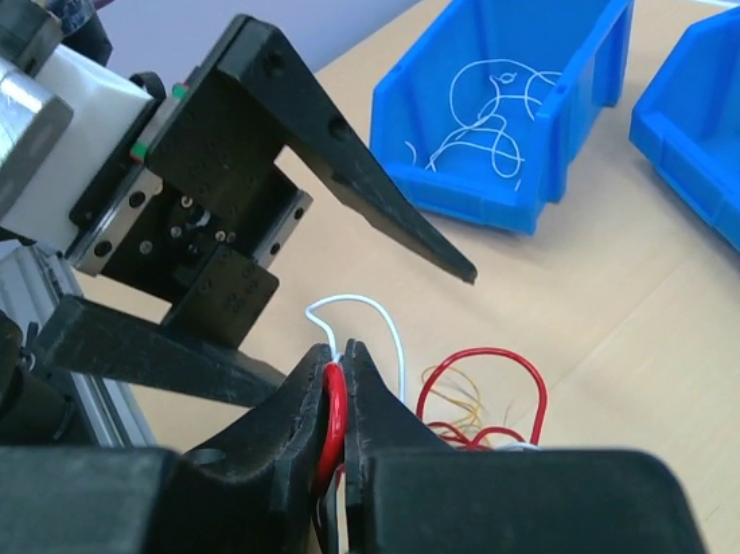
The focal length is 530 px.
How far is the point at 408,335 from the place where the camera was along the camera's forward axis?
1.372 feet

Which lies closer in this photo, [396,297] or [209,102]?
[209,102]

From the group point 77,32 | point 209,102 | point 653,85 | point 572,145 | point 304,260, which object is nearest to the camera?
point 209,102

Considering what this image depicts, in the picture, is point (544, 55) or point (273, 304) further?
point (544, 55)

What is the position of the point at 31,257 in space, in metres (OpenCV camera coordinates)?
(-0.390, -0.022, 0.598)

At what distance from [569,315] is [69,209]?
0.335 metres

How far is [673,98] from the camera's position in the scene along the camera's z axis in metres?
0.415

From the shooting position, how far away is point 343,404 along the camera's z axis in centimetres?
10.0

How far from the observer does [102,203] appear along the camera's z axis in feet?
0.590

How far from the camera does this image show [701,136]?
0.448m

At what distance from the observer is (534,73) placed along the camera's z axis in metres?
0.562

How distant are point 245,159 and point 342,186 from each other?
0.125 feet

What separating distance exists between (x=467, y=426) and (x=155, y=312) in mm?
314

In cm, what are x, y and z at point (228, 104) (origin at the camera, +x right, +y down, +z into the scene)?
(-5.0, -6.0, 18.5)

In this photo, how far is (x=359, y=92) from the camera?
641 mm

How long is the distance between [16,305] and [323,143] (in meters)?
0.521

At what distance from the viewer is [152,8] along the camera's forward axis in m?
0.592

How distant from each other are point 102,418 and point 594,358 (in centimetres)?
39.6

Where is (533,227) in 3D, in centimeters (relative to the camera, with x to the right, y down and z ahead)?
(12.7, -3.8, 41.7)

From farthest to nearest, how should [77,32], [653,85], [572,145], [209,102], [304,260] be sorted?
1. [304,260]
2. [572,145]
3. [653,85]
4. [77,32]
5. [209,102]

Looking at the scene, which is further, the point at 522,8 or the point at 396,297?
the point at 522,8

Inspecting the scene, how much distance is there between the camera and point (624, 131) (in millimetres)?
491

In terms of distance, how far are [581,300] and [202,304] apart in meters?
0.292
